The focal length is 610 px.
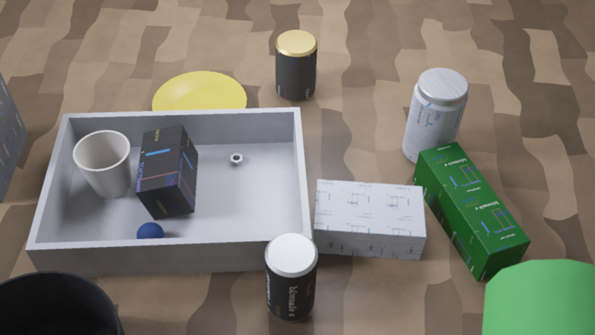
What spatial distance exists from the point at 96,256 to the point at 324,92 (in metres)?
0.517

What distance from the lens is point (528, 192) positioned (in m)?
0.980

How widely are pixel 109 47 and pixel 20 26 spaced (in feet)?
0.668

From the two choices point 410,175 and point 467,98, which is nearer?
point 467,98

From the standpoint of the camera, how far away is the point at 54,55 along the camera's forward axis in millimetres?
1186

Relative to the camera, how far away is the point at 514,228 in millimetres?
843

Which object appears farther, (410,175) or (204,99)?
(204,99)

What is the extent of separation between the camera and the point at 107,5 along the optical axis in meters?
1.301

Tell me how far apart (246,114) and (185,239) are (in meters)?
0.257

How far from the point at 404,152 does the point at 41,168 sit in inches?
23.65

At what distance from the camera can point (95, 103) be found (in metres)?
1.099

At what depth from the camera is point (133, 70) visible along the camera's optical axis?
1161 millimetres

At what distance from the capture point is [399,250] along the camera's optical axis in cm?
87.5

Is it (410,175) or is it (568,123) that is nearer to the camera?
(410,175)

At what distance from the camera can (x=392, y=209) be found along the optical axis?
0.876 metres

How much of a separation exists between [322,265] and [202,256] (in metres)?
0.174

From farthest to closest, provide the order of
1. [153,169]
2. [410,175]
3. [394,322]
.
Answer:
[410,175] > [153,169] > [394,322]

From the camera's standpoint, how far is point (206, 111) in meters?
0.982

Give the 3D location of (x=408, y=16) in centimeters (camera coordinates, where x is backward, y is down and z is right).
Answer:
(-129.4, -32.1, 23.7)

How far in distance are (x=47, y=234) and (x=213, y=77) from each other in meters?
0.427

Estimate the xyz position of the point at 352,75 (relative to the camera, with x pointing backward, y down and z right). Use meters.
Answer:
(-1.164, -0.177, 0.105)

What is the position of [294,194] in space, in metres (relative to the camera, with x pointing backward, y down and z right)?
(-0.964, 0.043, -0.005)

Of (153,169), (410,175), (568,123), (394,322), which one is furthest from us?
(568,123)
